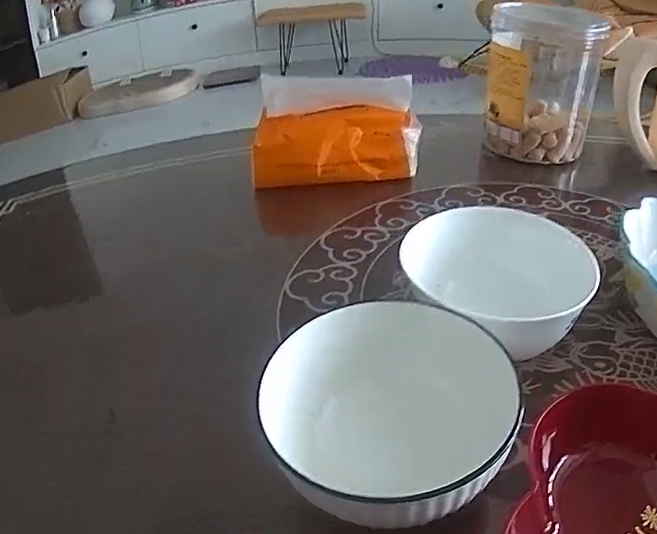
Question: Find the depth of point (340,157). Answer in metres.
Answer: In this image, the depth of point (340,157) is roughly 0.504m.

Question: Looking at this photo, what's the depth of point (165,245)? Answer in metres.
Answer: The z-distance from the camera to point (165,245) is 0.467m.

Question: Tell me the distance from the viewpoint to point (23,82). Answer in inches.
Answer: In camera coordinates, point (23,82) has a depth of 107.1in.

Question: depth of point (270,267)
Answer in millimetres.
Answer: Seen from the camera, point (270,267) lies at a depth of 421mm.

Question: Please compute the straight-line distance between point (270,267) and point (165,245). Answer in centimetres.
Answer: As the crow flies, point (270,267) to point (165,245) is 10.7cm.

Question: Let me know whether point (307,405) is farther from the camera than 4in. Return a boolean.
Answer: True

